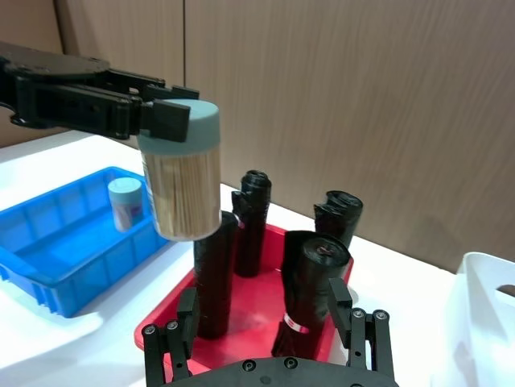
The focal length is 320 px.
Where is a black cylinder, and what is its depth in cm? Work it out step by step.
Pixel: (213, 251)
Endpoints: (194, 273), (230, 276)
Size in the image = sqrt((230 - 194)^2 + (276 - 273)^2) = 36 px
Real size ≈ 3.8 cm
Depth = focal length * real size / size in the image = 320 * 3.8 / 36 = 33.8 cm
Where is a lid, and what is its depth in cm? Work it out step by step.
Pixel: (124, 189)
Endpoints: (109, 190), (141, 190)
Size in the image = 141 - 109 = 32 px
Real size ≈ 4.7 cm
Depth = focal length * real size / size in the image = 320 * 4.7 / 32 = 47.0 cm
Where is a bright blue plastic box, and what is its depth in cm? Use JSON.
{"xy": [63, 250], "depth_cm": 48.3}
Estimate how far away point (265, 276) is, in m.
0.48
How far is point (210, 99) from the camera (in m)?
0.65
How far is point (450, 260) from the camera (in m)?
0.53
